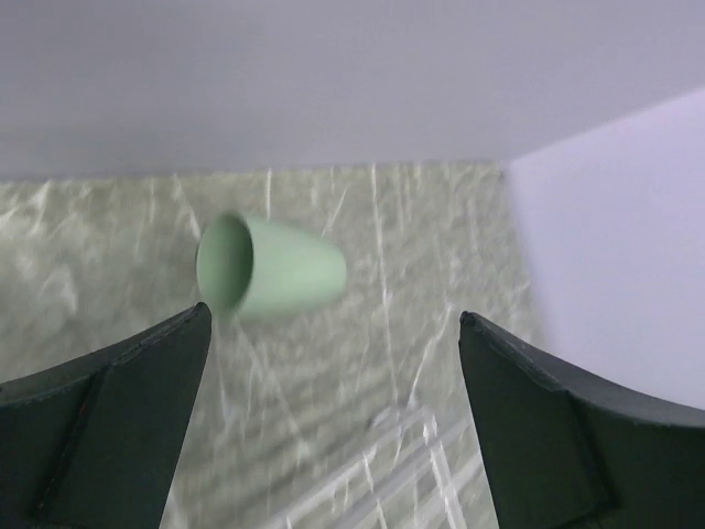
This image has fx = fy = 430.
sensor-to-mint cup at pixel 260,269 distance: 28.6 cm
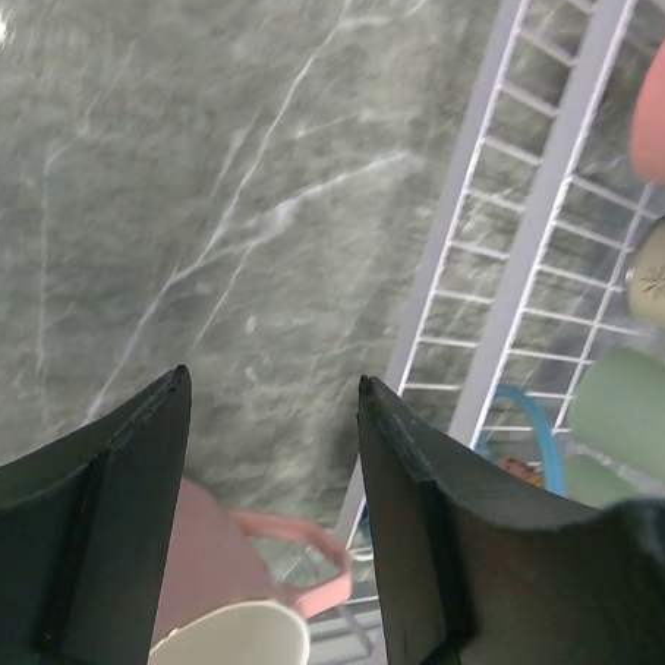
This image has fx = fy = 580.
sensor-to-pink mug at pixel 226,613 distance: 20.7 cm
